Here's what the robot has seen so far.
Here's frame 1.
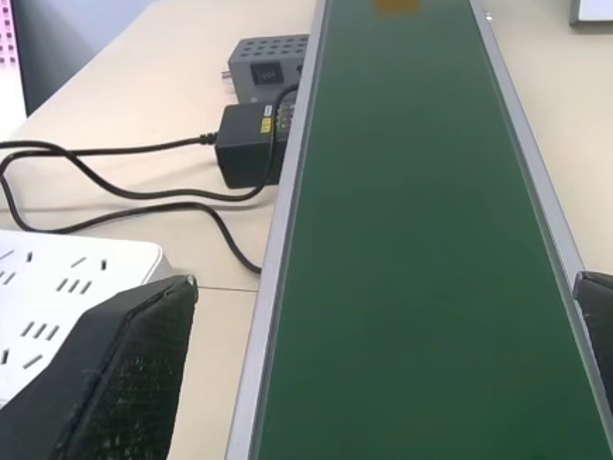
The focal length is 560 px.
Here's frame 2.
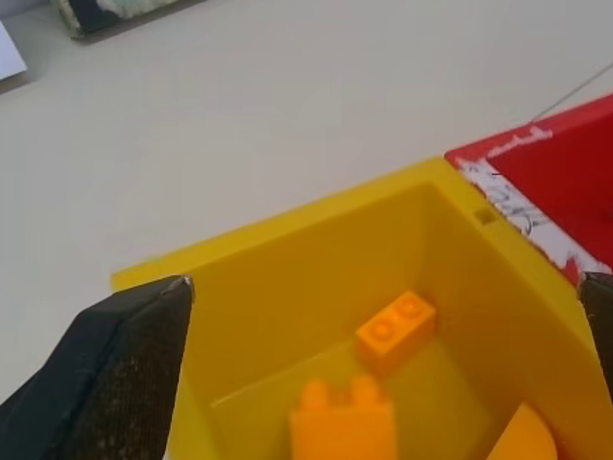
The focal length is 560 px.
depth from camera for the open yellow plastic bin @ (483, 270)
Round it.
17 centimeters
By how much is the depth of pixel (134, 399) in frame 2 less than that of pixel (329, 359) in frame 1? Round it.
8 centimeters
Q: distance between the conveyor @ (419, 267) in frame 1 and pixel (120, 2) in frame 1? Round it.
63 centimeters
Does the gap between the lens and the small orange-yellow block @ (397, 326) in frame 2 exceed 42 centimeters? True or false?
false
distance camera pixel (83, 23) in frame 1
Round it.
71 centimeters
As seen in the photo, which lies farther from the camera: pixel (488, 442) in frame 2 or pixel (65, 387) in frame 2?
pixel (488, 442) in frame 2
